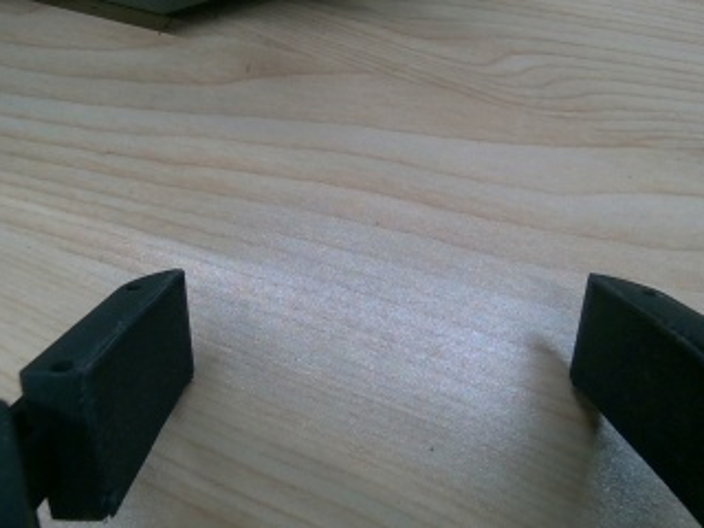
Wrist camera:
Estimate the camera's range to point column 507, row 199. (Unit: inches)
Maybe 6.6 in.
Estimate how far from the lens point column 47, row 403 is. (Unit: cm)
Its depth is about 6.4 cm.
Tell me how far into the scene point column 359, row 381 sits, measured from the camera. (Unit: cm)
Somewhere near 13.6 cm.
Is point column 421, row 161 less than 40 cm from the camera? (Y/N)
Y
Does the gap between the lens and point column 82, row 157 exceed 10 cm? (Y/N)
Y
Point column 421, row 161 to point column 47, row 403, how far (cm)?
They're about 14.2 cm apart.
